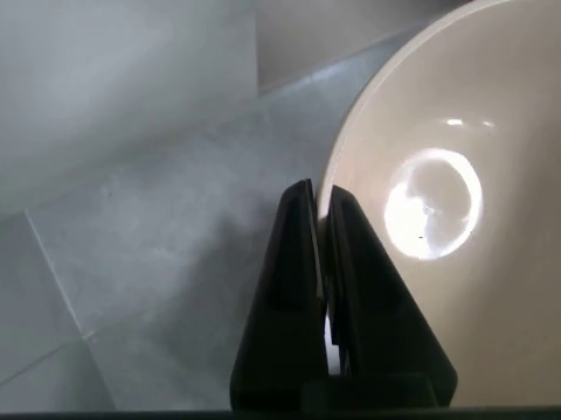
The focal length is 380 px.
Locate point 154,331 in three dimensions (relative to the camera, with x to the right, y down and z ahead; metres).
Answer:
(-0.217, 0.211, 0.658)

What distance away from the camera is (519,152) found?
0.151 meters

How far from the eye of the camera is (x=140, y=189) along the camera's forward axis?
65.5cm

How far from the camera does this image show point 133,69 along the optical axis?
0.309 meters

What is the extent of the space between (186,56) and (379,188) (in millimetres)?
246

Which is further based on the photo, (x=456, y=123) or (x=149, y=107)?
(x=149, y=107)

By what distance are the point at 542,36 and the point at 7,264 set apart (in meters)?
0.673

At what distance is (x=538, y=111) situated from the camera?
140 mm

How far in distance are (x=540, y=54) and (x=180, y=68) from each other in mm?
291

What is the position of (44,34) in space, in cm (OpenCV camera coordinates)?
(-13.7, -10.3, 22.4)

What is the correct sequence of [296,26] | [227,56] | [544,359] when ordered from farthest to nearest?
[296,26], [227,56], [544,359]

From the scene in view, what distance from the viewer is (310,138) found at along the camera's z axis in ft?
2.225

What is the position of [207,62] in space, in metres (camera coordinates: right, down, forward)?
(-0.068, -0.137, 0.357)

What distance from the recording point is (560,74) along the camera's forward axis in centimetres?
12.8

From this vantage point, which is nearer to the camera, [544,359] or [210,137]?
[544,359]

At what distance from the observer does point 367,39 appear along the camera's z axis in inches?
21.60

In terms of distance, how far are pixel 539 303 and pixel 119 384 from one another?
68.6cm

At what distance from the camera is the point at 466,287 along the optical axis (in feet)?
0.521

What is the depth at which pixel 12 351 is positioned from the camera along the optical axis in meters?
0.505

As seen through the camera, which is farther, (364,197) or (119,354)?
(119,354)

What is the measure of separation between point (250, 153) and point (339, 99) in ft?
0.608

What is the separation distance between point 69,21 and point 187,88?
174 mm

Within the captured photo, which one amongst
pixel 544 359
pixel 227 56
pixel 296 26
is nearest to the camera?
pixel 544 359
